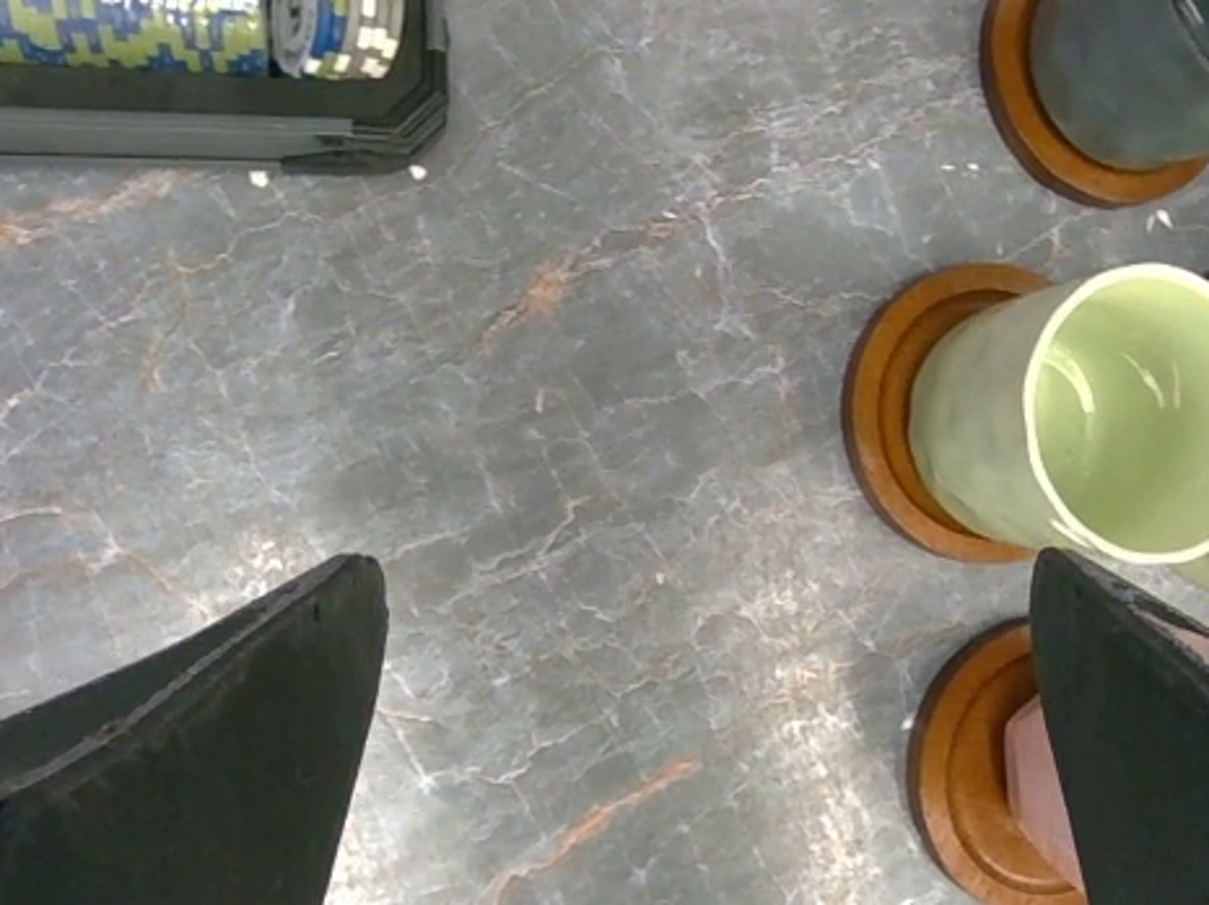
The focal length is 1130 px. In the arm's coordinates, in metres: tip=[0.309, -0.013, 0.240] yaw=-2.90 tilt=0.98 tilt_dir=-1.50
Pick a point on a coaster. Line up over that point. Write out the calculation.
Coaster: at (1098, 185)
Spot straight below the gripper: (538, 539)
Gap right in the image ~ 0.209 m
Gap up in the image ~ 0.131 m
Image right, in the arm's axes = (cos(yaw), sin(yaw)) = (cos(-2.90), sin(-2.90)) = (-0.971, -0.239)
Image up, in the arm's axes = (-sin(yaw), cos(yaw)) = (0.239, -0.971)
Move = gap right * image right + gap up * image up = 0.209 * (-0.971, -0.239) + 0.131 * (0.239, -0.971) = (-0.172, -0.177) m
New position = tip + move = (0.309, -0.013) + (-0.172, -0.177) = (0.137, -0.190) m
Length of the move = sqrt((-0.172)**2 + (-0.177)**2) = 0.247 m
Lined up already (within 0.02 m)? 0.247 >= 0.02, so no
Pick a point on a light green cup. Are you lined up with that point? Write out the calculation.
Light green cup: at (1098, 390)
Spot straight below the gripper: (538, 539)
Gap right in the image ~ 0.198 m
Gap up in the image ~ 0.051 m
Image right, in the arm's axes = (cos(yaw), sin(yaw)) = (cos(-2.90), sin(-2.90)) = (-0.971, -0.239)
Image up, in the arm's axes = (-sin(yaw), cos(yaw)) = (0.239, -0.971)
Move = gap right * image right + gap up * image up = 0.198 * (-0.971, -0.239) + 0.051 * (0.239, -0.971) = (-0.180, -0.097) m
New position = tip + move = (0.309, -0.013) + (-0.180, -0.097) = (0.129, -0.110) m
Length of the move = sqrt((-0.180)**2 + (-0.097)**2) = 0.204 m
Lined up (within 0.02 m)? 0.204 >= 0.02, so no
